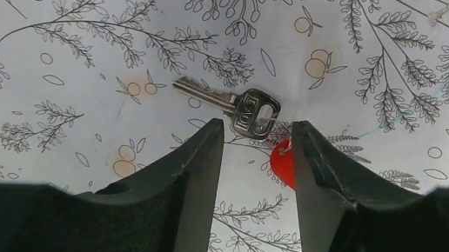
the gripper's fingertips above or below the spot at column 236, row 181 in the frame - Above.
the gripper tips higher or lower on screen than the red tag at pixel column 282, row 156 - Higher.
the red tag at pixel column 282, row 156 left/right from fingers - 1.3 cm right.
